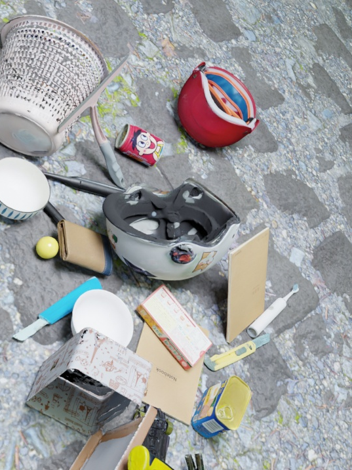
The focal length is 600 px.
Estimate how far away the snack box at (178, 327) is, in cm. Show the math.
Edge pixels: (148, 296), (201, 359)
True size ≈ 16.0 cm
Size in the image = √((201 - 148)² + (359 - 296)²) = 82 px
Distance = focal length · true size / size in the image = 600 · 16.0 / 82 = 117.1 cm
